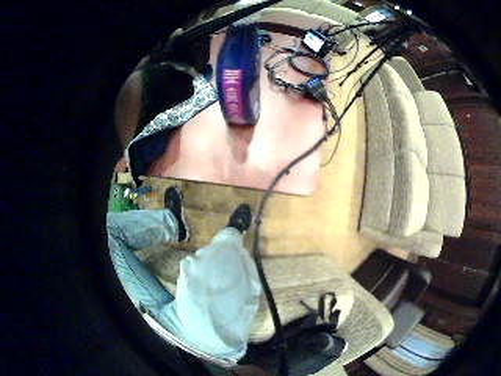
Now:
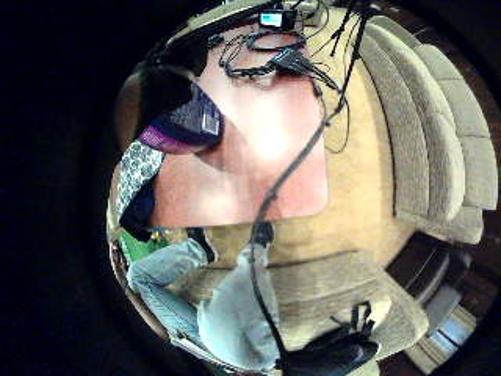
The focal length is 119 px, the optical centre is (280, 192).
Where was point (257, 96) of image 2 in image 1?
[284, 104]
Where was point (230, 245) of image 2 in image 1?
[205, 227]
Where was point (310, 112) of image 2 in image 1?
[316, 129]
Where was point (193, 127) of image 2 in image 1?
[250, 109]
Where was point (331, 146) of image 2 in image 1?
[319, 159]
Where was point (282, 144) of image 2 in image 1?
[294, 143]
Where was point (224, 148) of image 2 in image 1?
[252, 132]
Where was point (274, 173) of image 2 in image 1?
[284, 160]
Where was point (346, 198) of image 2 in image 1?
[320, 206]
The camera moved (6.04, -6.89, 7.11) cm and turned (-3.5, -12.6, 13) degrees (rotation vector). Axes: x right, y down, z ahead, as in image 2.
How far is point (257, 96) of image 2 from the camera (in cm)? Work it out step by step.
Same point in image 1: (284, 104)
Lens distortion: too large to triangulate
Depth ≈ 18.8 cm
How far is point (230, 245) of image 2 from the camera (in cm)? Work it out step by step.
Same point in image 1: (205, 227)
Lens distortion: too large to triangulate
Depth ≈ 70.5 cm
